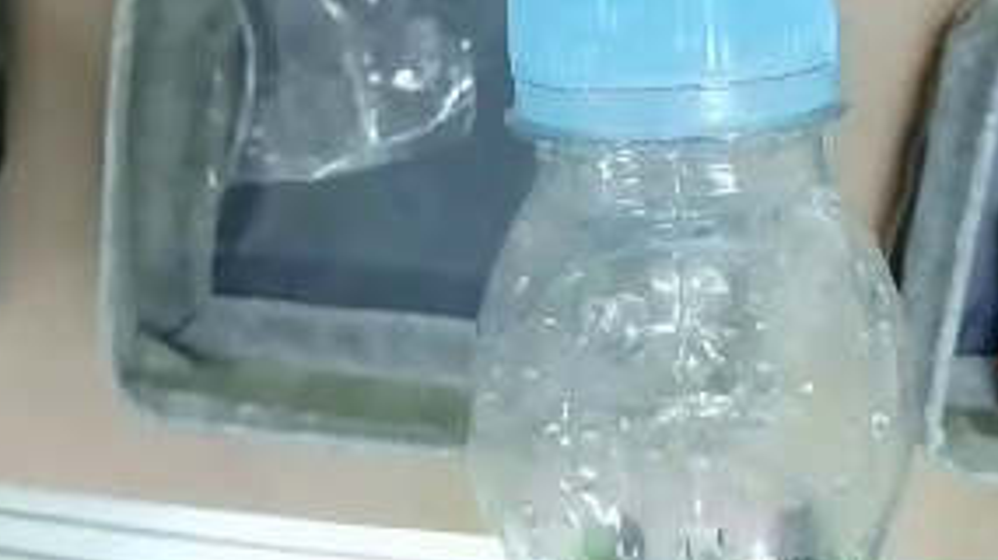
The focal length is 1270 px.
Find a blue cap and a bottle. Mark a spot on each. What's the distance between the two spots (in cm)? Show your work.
Blue cap: pixel (660, 36), depth ≈ 10.3 cm
Bottle: pixel (691, 432), depth ≈ 10.2 cm
Gap in the image plane ≈ 3.2 cm
Depth gap = 10.3 − 10.2 = 0.1 cm
Total distance = √(gap in the image plane² + depth gap²) = √(3.2² + 0.1²) = 3.2 cm
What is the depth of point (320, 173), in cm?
52.1
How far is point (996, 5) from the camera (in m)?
0.56
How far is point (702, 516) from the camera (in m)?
0.10
